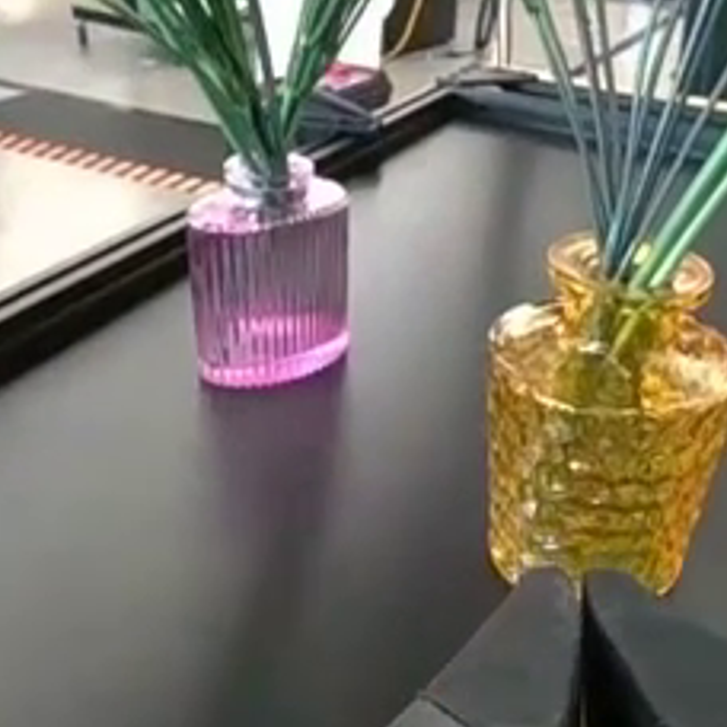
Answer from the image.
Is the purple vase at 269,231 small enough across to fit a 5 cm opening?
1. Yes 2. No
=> 2
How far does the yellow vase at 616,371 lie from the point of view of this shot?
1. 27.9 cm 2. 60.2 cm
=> 1
